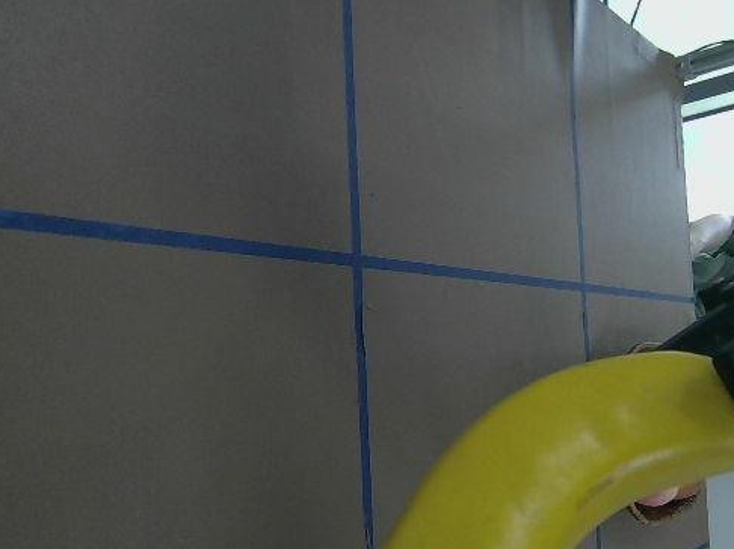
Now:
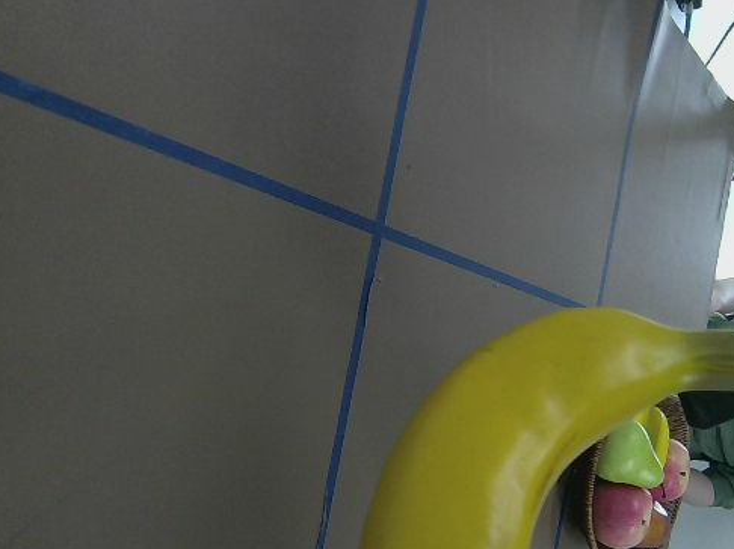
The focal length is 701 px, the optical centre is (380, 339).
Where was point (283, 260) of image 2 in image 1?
[275, 312]
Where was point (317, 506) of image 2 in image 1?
[361, 535]
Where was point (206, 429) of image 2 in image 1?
[240, 489]
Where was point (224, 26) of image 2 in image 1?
[170, 110]
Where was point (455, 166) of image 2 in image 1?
[415, 183]
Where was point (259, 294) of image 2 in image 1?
[260, 350]
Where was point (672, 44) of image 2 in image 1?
[594, 14]
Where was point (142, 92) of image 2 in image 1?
[109, 191]
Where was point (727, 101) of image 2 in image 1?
[659, 54]
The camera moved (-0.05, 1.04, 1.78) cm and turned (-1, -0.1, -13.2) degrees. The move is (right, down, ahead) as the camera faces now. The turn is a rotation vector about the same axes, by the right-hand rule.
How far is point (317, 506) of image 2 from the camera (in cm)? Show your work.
In image 1: (361, 535)
Lens distortion: small
With the camera's turn undone = (361, 535) rotated by (1, 0.1, 13.2) degrees = (320, 513)
Parallax in y = 513 − 506 = 7 px, too small to triangulate
Depth ≈ 53.7 cm
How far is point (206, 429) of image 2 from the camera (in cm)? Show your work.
In image 1: (240, 489)
Lens distortion: small
With the camera's turn undone = (240, 489) rotated by (1, 0.1, 13.2) degrees = (213, 441)
Parallax in y = 441 − 429 = 12 px
Pixels from centre = 441 − 339 = 102 px
Depth = (focal length × move down − pixels from centre × move ahead) / parallax = (701 × 1.04 − 102 × 1.78) / 12 = (729.04 − 181.56) / 12 = 547.48 / 12 = 45.6 cm
